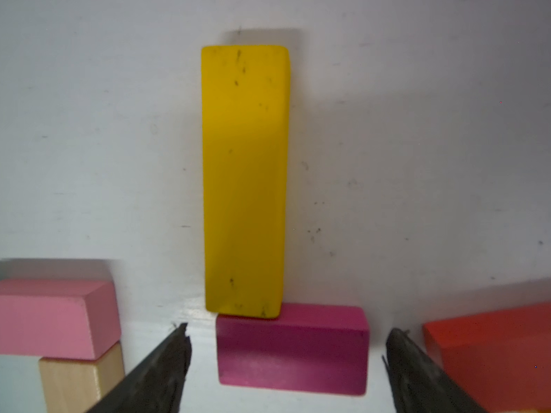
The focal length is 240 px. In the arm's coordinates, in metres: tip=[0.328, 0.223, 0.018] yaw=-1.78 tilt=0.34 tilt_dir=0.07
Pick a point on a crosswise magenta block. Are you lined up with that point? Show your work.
Crosswise magenta block: pixel (292, 361)
Where the gripper would land: (292, 344)
Gap right in the image ≈ -0.001 m
Gap up in the image ≈ -0.007 m
Image right, in the arm's axes = (cos(yaw), sin(yaw)) = (cos(-1.78), sin(-1.78)) = (-0.208, -0.978)
Image up, in the arm's axes = (-sin(yaw), cos(yaw)) = (0.978, -0.208)
Move = gap right × image right + gap up × image up = -0.001 × (-0.208, -0.978) + (-0.007) × (0.978, -0.208) = (-0.007, 0.002) m
Goal = tip + move = (0.328, 0.223) + (-0.007, 0.002) = (0.321, 0.225) m
Length of the move = √((-0.007)² + 0.002²) = 0.007 m
Lined up (within 0.02 m)? 0.007 < 0.02, so yes
